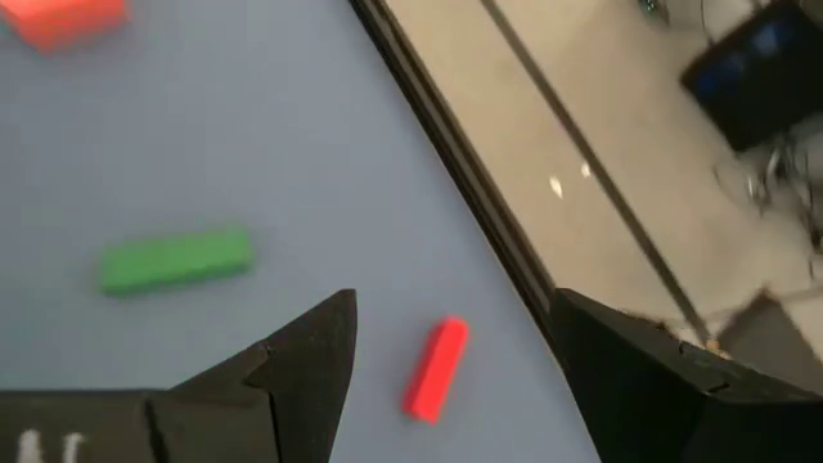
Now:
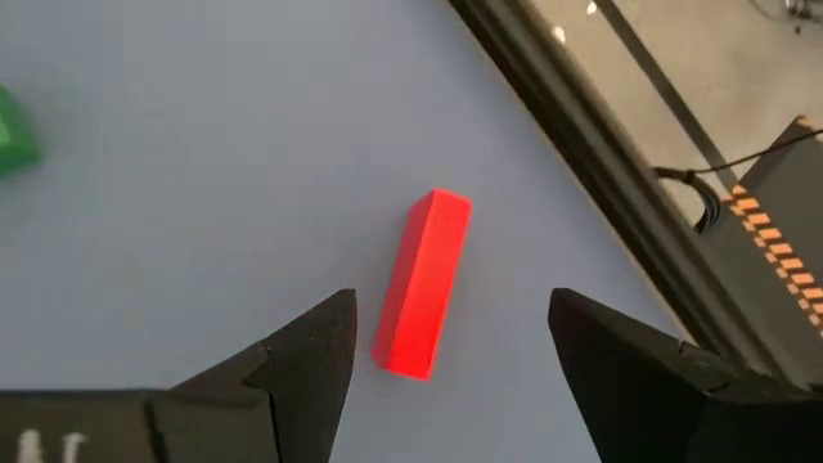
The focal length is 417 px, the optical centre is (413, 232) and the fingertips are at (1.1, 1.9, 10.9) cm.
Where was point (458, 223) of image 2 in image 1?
[459, 335]
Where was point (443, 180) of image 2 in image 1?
[452, 309]
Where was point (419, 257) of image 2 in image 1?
[436, 351]
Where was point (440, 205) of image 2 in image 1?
[450, 324]
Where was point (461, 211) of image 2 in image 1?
[461, 329]
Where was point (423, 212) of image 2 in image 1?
[440, 327]
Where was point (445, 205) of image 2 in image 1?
[453, 324]
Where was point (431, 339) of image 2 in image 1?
[439, 394]
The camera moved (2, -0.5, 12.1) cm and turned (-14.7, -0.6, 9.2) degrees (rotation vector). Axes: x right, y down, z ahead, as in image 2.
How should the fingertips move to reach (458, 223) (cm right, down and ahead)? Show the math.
Match in image 1: (459, 335)
Lens distortion: small
With the camera's turn undone = (459, 335) rotated by (14.7, 0.6, -9.2) degrees = (469, 218)
Shift in x = 469 − 458 = 11 px
Pixels from centre = 469 − 413 = 56 px
Depth = (focal length × move right − pixels from centre × move ahead) ÷ shift = (417 × 2 − 56 × 12.1) ÷ 11 = (834 − 677.6) ÷ 11 = 156.4 ÷ 11 = 14.2 cm
Right of the camera = (x − centre x) × depth ÷ focal length = (458 − 413) × 14.2 ÷ 417 = 1.5 cm
Down from the camera = (y − centre y) × depth ÷ focal length = (223 − 232) × 14.2 ÷ 417 = -0.3 cm
From the fingertips = (right, down, depth) − fingertips = (1.5, -0.3, 14.2) − (1.1, 1.9, 10.9) = (0.4, -2.2, 3.3) cm
Between the fingers? no
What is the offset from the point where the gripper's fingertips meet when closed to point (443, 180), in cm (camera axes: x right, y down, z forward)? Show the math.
Match in image 1: (452, 309)
Lens distortion: small
With the camera's turn undone = (452, 309) rotated by (14.7, 0.6, -9.2) degrees = (459, 194)
Shift in x = 459 − 443 = 16 px
Pixels from centre = 459 − 413 = 46 px
Depth = (focal length × move right − pixels from centre × move ahead) ÷ shift = (417 × 2 − 46 × 12.1) ÷ 16 = (834 − 556.6) ÷ 16 = 277.4 ÷ 16 = 17.3 cm
Right of the camera = (x − centre x) × depth ÷ focal length = (443 − 413) × 17.3 ÷ 417 = 1.2 cm
Down from the camera = (y − centre y) × depth ÷ focal length = (180 − 232) × 17.3 ÷ 417 = -2.2 cm
From the fingertips = (right, down, depth) − fingertips = (1.2, -2.2, 17.3) − (1.1, 1.9, 10.9) = (0.1, -4.1, 6.4) cm
Between the fingers? no
